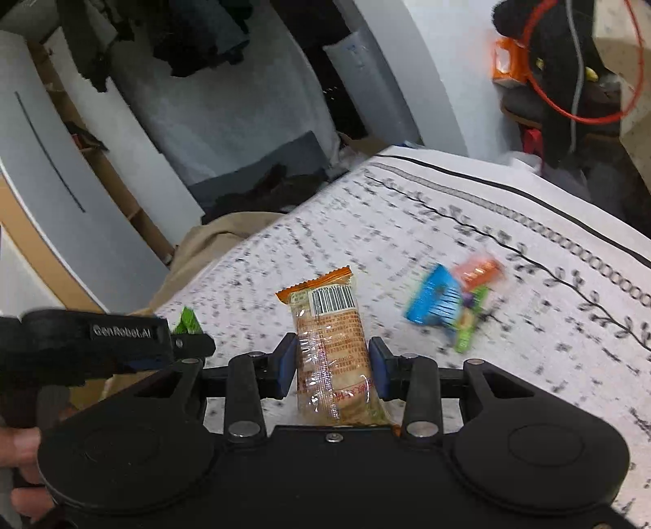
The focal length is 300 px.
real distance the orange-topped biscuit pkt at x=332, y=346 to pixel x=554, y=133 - 64.9 centimeters
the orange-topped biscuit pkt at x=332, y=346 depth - 12.8 centimeters
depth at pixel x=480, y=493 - 3.6 centimeters
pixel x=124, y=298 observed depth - 100.6 centimeters
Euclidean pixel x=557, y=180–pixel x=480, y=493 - 71.2 centimeters
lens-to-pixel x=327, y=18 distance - 147.7 centimeters
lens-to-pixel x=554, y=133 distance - 46.0 centimeters
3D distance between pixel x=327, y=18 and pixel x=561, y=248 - 208.1 centimeters
